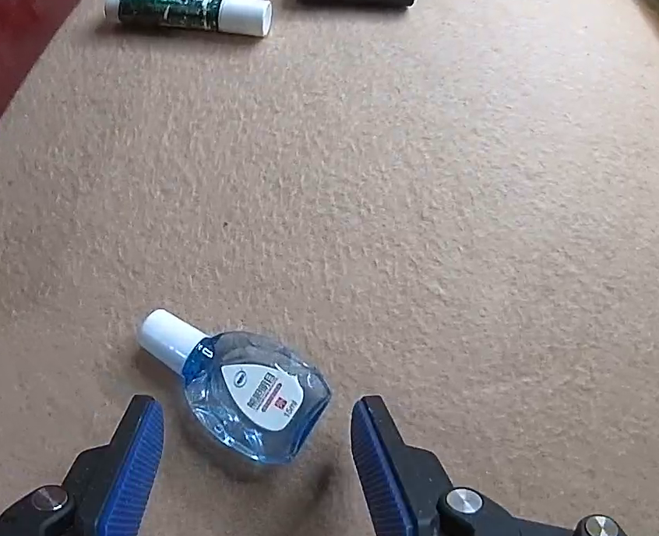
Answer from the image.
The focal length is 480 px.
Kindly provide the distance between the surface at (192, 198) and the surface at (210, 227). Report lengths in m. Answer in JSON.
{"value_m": 0.012}
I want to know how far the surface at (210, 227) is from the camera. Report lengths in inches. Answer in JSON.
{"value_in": 6.0}
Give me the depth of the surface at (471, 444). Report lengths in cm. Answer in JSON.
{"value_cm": 13.8}
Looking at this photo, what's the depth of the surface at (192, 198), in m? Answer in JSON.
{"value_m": 0.154}
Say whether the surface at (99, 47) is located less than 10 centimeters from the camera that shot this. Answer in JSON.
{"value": false}
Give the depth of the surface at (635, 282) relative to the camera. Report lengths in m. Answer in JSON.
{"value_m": 0.164}
